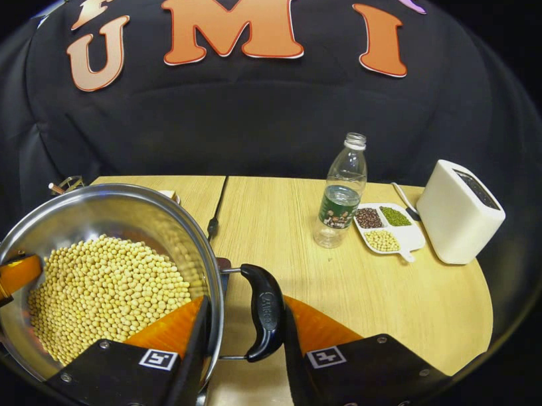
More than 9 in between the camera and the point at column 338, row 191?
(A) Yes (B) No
(A)
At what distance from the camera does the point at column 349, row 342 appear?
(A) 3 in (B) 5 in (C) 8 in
(A)
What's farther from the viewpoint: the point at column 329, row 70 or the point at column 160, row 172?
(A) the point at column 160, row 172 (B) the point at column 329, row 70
(A)
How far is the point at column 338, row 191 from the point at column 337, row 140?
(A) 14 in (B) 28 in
(A)
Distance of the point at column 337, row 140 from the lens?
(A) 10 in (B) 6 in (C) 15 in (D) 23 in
(D)
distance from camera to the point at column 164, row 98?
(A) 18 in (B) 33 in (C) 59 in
(A)
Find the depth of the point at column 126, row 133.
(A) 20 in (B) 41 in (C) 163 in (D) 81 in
(A)
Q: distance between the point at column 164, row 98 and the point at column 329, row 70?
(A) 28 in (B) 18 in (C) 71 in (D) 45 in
(B)
